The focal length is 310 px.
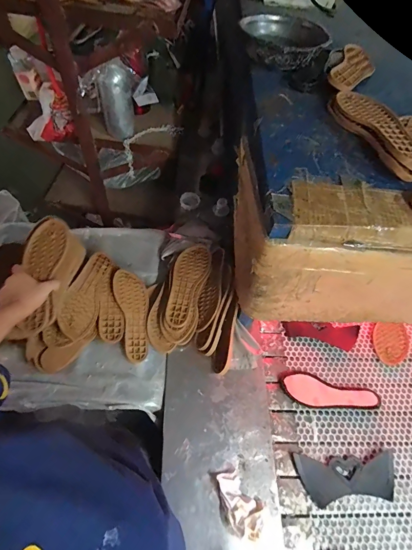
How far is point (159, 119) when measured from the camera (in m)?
1.02

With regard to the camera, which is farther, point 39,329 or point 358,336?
point 358,336

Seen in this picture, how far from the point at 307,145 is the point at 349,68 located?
11.67 inches

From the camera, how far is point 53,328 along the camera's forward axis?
2.294ft

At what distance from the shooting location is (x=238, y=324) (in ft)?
2.53

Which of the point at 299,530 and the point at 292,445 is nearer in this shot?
the point at 299,530

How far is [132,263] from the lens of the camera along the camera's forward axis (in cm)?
88.7

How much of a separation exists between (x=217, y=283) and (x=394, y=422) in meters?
0.53

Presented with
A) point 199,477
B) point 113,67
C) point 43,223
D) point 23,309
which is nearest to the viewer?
point 23,309

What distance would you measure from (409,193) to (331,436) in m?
0.54

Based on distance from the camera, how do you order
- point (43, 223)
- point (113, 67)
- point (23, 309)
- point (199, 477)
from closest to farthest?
point (23, 309) < point (199, 477) < point (43, 223) < point (113, 67)

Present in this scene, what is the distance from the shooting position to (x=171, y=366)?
73.9 centimetres

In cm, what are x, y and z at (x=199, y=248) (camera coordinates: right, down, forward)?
(-1.7, -7.2, 85.6)

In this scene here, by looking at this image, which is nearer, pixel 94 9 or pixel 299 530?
pixel 299 530

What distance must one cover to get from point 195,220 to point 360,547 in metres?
0.85

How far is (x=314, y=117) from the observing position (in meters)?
0.64

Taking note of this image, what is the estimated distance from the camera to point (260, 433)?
2.212 feet

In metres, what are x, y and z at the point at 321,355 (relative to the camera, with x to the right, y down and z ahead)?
(0.302, 0.212, 0.807)

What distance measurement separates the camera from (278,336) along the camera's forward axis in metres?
0.83

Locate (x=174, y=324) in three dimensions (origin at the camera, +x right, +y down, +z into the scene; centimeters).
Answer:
(-7.8, 12.0, 74.9)

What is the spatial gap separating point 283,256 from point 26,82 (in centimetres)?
85.3

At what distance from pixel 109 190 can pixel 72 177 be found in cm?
13.7

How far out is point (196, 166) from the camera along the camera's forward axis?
1.24 metres
